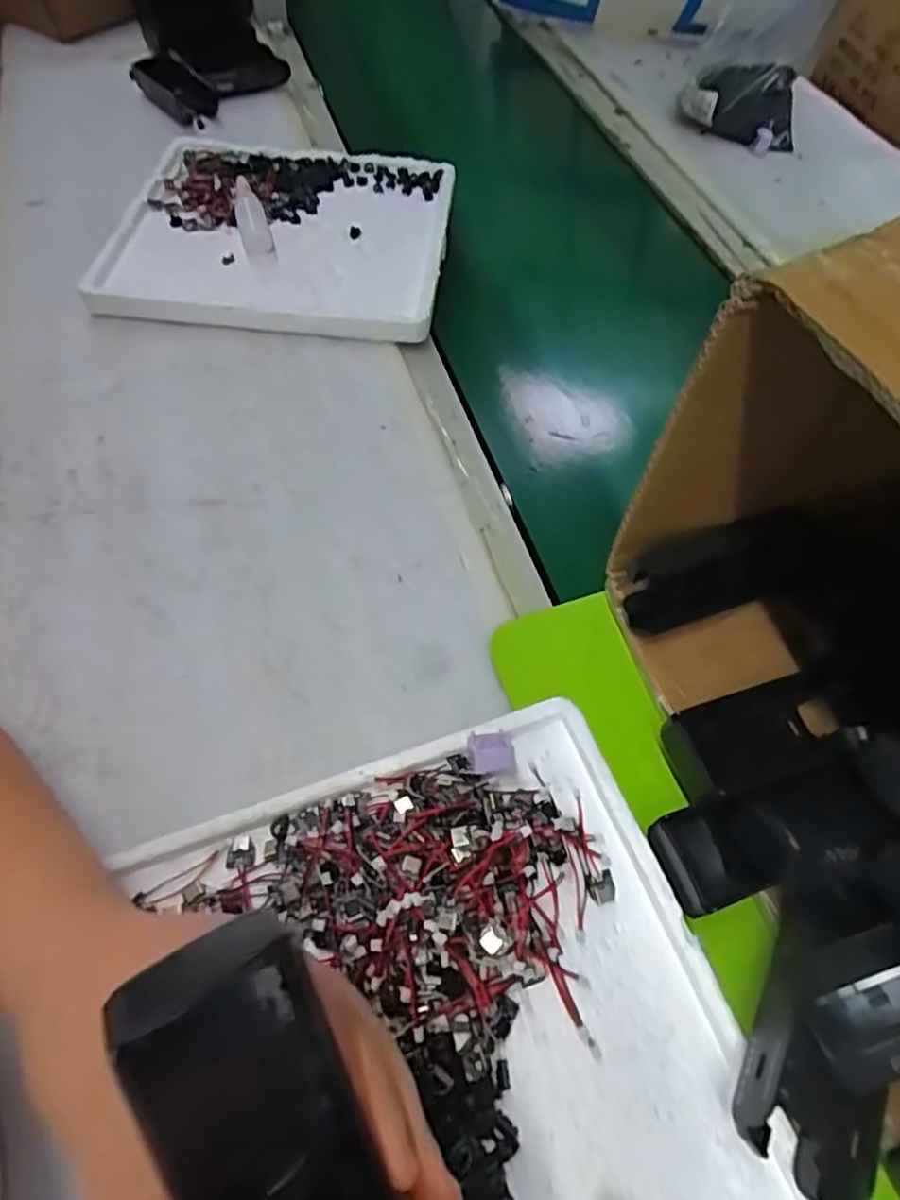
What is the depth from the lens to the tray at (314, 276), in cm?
62.3
